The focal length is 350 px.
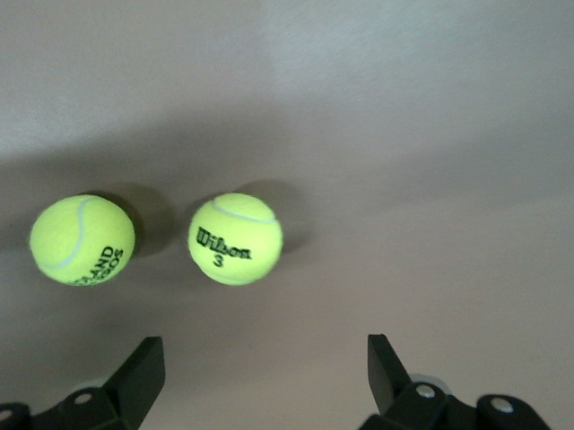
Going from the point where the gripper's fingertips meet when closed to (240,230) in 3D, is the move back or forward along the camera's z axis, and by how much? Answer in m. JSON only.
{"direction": "forward", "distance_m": 0.071}

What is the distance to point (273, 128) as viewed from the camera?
10.47 inches

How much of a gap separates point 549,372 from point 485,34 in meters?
0.34

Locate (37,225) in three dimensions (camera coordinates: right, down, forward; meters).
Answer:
(-0.174, 0.006, 0.237)

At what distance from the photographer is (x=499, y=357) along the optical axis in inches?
13.89

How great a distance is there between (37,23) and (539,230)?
425 millimetres

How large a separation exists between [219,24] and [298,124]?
0.09 m

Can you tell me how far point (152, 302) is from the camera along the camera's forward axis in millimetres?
315

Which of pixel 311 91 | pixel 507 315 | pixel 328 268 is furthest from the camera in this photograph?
pixel 507 315

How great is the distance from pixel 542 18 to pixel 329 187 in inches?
7.57

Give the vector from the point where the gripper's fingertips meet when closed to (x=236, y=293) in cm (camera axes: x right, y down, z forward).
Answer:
(-3.7, 1.0, 15.1)

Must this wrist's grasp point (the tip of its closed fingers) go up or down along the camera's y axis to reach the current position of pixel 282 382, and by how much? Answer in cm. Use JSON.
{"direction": "down", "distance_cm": 11.0}

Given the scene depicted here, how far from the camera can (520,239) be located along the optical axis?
0.31 m

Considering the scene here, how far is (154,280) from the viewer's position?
0.31m

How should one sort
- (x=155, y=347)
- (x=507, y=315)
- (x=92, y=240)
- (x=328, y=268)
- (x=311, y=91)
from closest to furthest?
1. (x=155, y=347)
2. (x=92, y=240)
3. (x=311, y=91)
4. (x=328, y=268)
5. (x=507, y=315)

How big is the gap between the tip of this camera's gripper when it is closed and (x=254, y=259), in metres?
0.08

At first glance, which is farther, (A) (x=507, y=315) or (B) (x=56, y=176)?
(A) (x=507, y=315)

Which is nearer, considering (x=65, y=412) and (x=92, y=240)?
(x=65, y=412)

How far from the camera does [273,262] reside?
25.6cm

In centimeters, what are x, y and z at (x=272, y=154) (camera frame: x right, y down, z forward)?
(-1.3, -4.9, 27.3)

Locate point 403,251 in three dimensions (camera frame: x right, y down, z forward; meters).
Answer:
(0.101, 0.031, 0.306)

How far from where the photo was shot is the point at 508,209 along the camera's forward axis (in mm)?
295

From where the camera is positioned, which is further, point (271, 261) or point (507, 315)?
point (507, 315)

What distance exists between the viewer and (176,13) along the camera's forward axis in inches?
9.31

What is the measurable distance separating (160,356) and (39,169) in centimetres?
21.1

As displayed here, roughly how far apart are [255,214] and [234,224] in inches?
0.66

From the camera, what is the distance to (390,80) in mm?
256
